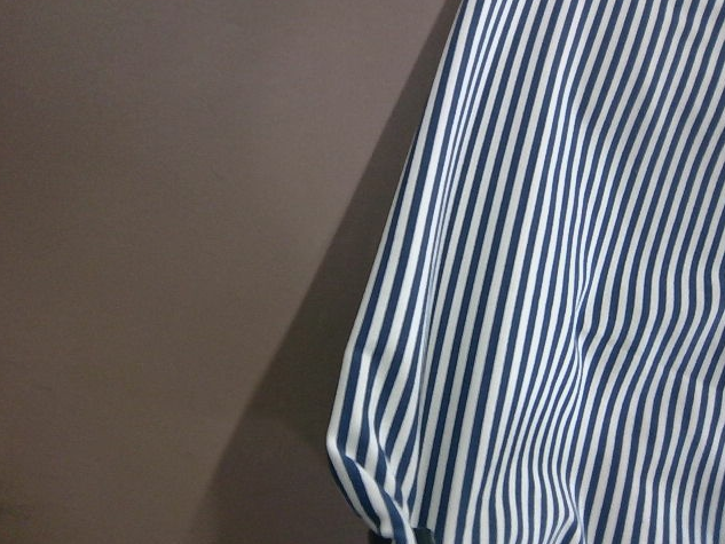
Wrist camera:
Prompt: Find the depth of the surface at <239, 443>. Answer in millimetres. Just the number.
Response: 210

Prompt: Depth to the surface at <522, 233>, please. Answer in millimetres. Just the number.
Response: 221

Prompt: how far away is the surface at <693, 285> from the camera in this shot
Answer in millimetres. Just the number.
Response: 229

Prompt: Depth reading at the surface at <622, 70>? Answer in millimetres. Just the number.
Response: 235

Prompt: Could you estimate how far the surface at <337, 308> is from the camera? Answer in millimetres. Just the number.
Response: 216

